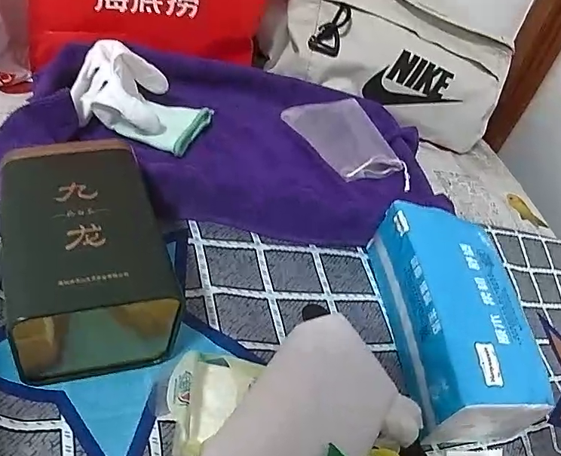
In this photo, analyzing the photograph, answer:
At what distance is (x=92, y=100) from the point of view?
319 mm

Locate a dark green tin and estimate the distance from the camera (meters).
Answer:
[84, 255], 0.191 meters

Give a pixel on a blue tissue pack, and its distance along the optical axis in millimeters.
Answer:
(456, 312), 260 millimeters

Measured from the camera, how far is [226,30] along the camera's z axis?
0.434m

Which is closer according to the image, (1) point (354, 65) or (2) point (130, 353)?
(2) point (130, 353)

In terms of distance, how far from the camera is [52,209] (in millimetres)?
205

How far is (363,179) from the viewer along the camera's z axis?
0.419m

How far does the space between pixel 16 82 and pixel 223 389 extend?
37.7cm

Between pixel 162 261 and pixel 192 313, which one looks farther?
pixel 192 313

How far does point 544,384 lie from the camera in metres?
0.247

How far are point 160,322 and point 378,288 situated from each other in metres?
0.180

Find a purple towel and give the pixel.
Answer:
(267,158)

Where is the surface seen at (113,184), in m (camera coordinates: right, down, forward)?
(-0.085, -0.025, 0.230)

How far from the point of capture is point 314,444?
0.154 m

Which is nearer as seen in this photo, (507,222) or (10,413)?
(10,413)

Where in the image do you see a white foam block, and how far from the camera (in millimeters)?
[298,408], 159 millimeters

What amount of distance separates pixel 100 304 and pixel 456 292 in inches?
8.11

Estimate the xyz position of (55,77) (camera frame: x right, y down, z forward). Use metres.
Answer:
(-0.183, -0.143, 0.357)

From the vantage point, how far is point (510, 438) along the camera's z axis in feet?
0.892

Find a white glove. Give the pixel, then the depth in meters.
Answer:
(121, 90), 0.330 meters

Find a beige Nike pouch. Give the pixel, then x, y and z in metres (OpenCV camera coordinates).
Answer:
(392,53), at (0.128, -0.199, 0.484)

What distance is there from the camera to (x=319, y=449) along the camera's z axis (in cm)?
15.4

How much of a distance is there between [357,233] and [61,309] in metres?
0.226
